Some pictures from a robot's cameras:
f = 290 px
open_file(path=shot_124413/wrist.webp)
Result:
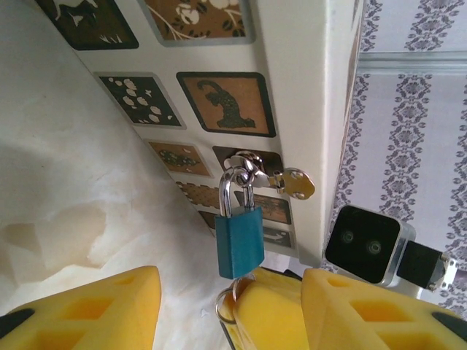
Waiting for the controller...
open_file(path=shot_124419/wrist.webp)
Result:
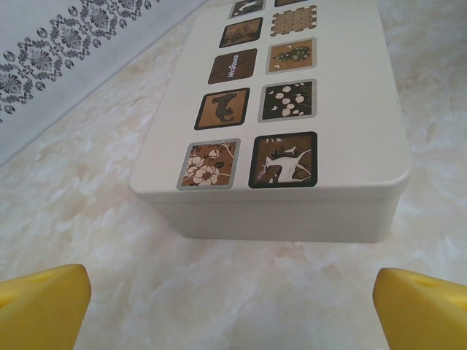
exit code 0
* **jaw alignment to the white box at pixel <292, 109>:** Right: 4 cm and up: 3 cm.
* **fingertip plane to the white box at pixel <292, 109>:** 12 cm.
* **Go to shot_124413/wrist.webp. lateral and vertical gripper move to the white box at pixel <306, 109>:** Right: 2 cm and up: 5 cm.
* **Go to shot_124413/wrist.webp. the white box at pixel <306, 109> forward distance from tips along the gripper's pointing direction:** 1 cm.
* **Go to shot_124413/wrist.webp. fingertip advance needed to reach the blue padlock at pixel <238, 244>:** 2 cm.
